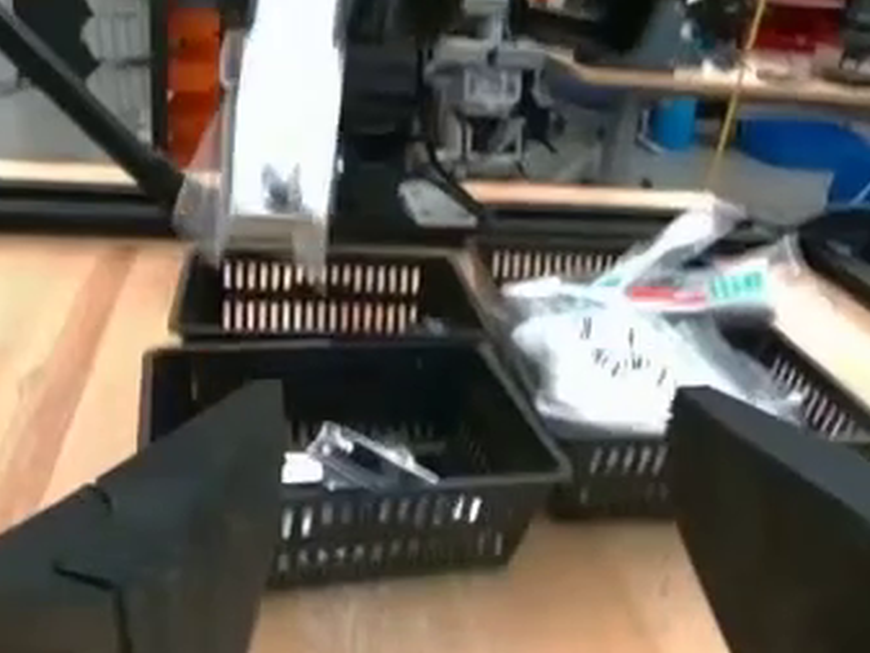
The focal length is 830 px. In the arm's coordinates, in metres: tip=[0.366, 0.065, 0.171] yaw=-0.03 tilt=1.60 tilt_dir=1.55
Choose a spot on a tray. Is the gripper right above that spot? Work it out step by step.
Tray: pixel (422, 393)
Spot straight below the gripper: below the picture
Offset right in the picture ≈ 0.011 m
Offset up in the picture ≈ 0.266 m
Picture right, in the arm's axes = (cos(yaw), sin(yaw)) = (cos(-0.03), sin(-0.03)) = (1.000, -0.030)
Picture up, in the arm's axes = (-sin(yaw), cos(yaw)) = (0.030, 1.000)
Move = offset right × picture right + offset up × picture up = 0.011 × (1.000, -0.030) + 0.266 × (0.030, 1.000) = (0.019, 0.266) m
New position = tip + move = (0.366, 0.065) + (0.019, 0.266) = (0.385, 0.331) m
Distance to move = √(0.019² + 0.266²) = 0.267 m
Lined up (within 0.02 m)? 0.267 ≥ 0.02, so no
